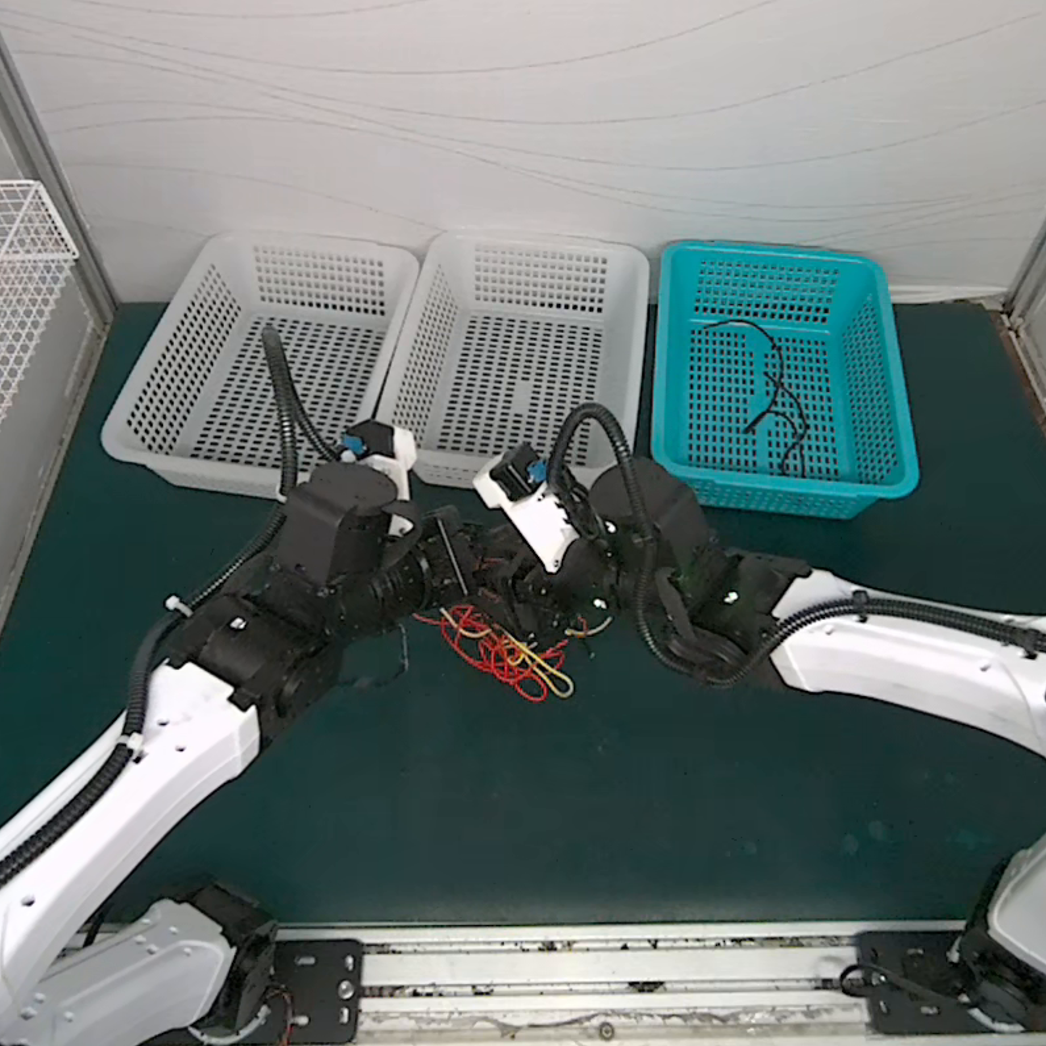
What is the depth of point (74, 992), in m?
0.522
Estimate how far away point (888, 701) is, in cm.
58.2
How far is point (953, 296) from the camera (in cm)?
126.8
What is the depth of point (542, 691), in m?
0.898
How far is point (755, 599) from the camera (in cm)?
62.9
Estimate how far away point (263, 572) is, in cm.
60.5
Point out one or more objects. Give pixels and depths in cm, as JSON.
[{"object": "black cable", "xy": [782, 387], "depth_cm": 115.9}, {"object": "teal plastic basket", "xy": [783, 375], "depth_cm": 116.6}, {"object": "aluminium base rail", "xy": [496, 974], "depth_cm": 76.6}]
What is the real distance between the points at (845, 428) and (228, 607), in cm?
76.2
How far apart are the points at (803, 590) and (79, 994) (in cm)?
47.6
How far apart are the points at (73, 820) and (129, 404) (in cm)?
63.1
